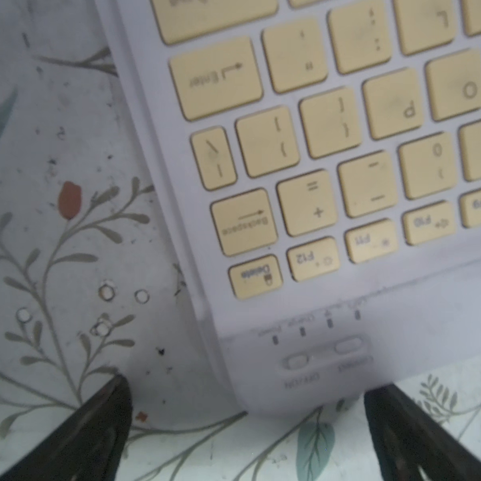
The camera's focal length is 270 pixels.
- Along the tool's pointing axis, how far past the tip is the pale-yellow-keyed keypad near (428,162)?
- approx. 1.6 cm
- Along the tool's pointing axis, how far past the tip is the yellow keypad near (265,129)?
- approx. 1.5 cm
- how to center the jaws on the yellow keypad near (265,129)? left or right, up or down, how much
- right 0.2 cm; up 8.0 cm
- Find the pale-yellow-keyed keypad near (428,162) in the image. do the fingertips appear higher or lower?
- lower
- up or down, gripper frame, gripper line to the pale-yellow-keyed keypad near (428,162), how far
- up 7.1 cm
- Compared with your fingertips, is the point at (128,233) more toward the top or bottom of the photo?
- top
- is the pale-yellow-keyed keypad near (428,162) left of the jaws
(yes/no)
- no
